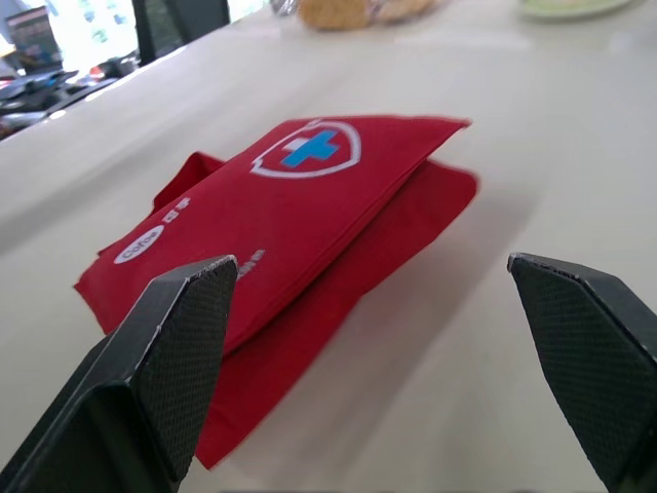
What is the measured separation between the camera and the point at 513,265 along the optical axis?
10.1 cm

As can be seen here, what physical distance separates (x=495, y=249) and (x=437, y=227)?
0.102 feet

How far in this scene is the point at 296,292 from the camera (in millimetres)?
147

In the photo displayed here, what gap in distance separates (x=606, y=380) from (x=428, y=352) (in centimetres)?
10.4

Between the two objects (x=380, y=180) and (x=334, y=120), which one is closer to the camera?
(x=380, y=180)

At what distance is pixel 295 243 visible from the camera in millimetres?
161

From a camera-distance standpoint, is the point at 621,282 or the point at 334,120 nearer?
the point at 621,282

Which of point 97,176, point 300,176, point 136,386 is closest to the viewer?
point 136,386

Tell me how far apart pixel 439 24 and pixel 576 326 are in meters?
0.431

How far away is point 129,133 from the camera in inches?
18.23

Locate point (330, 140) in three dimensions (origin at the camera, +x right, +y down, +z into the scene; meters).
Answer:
(0.000, -0.056, 0.209)

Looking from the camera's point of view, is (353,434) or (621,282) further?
(353,434)

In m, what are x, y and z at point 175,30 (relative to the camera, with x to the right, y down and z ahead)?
(-0.410, -0.572, 1.038)

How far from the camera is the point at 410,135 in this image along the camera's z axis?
191 millimetres

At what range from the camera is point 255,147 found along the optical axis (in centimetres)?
23.5

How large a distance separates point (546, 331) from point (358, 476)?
9.5cm

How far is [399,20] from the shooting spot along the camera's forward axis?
0.460m

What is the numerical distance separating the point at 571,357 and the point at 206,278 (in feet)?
0.241

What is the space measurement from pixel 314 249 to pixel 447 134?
8.6 centimetres

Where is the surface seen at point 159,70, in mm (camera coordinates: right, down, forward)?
(-271, -281, 626)

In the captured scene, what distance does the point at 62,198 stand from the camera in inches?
15.85

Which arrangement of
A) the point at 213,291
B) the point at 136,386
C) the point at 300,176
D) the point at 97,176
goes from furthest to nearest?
the point at 97,176, the point at 300,176, the point at 213,291, the point at 136,386

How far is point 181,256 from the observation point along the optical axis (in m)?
0.183
